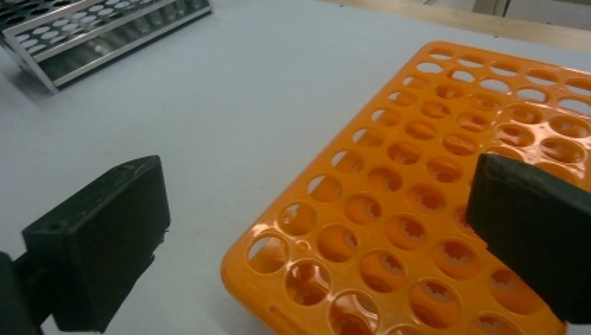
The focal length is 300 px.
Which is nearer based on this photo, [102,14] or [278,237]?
[278,237]

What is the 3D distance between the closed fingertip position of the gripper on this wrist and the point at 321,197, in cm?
4.6

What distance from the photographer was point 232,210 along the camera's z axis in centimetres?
21.4

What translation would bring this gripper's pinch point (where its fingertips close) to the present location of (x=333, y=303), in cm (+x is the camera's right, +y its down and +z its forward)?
(0.7, 4.7, 0.7)

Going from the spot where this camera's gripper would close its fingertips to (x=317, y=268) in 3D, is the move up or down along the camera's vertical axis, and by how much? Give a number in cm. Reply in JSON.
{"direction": "down", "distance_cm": 3.8}

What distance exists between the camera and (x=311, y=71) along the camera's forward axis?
12.65 inches

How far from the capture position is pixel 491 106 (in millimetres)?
187

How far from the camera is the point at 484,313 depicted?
11.1cm

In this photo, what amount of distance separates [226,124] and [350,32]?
20.6cm

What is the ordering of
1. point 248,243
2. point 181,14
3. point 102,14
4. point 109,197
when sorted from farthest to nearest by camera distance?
1. point 181,14
2. point 102,14
3. point 248,243
4. point 109,197

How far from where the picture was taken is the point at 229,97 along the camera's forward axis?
0.306 m

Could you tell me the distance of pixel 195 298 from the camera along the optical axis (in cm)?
17.6

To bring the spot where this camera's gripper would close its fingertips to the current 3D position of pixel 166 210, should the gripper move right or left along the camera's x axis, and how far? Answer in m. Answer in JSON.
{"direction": "left", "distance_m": 0.045}

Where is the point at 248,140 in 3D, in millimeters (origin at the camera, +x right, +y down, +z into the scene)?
(-40, -23, 261)

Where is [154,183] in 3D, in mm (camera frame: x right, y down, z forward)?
(-37, 4, 79)

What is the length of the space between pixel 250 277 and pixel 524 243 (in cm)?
9.9

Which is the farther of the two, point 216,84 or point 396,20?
point 396,20

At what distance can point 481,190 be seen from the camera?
0.077 m

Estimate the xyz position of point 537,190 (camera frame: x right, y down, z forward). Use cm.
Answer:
(5.2, 0.5, 6.4)

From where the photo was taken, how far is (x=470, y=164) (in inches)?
6.22

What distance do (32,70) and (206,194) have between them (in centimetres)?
26.9

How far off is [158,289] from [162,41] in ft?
1.131

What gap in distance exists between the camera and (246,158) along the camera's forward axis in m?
0.247

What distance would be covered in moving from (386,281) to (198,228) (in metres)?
0.132

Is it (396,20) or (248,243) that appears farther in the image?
(396,20)

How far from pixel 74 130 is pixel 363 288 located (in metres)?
0.308

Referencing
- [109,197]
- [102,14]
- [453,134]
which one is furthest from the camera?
[102,14]
